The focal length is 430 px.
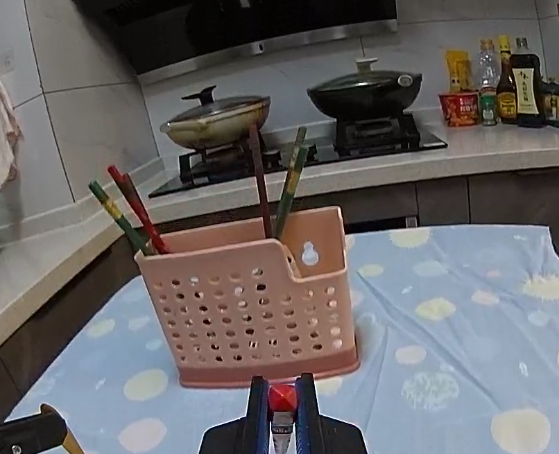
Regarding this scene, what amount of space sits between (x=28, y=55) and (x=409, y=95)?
983 mm

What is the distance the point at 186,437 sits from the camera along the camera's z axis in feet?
1.11

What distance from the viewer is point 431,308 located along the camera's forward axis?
454 mm

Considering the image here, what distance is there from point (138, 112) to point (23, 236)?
1.962 feet

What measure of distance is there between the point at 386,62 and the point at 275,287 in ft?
3.96

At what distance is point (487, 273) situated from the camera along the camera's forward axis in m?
0.50

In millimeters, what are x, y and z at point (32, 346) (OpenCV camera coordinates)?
(-425, 190, 628)

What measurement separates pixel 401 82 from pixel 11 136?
99.1 centimetres

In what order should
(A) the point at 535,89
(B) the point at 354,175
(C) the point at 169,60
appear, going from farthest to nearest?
(C) the point at 169,60, (A) the point at 535,89, (B) the point at 354,175

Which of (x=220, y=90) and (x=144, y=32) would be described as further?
(x=220, y=90)

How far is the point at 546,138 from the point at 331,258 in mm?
838

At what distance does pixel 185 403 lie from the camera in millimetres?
384

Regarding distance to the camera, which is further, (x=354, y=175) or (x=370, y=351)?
(x=354, y=175)

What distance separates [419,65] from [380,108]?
41.1 cm

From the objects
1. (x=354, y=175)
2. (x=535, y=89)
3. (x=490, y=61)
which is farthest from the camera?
(x=490, y=61)

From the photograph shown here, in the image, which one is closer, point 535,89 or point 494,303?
point 494,303

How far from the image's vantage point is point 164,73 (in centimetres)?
139.4

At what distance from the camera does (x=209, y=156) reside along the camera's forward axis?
1.24m

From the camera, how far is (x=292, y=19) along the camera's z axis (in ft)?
4.11

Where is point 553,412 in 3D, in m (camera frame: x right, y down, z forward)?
(0.222, 0.141, 0.271)

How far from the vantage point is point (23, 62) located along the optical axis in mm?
900

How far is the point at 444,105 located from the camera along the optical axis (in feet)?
4.00

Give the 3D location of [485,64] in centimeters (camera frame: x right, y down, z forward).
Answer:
(66.3, -55.1, 122.5)
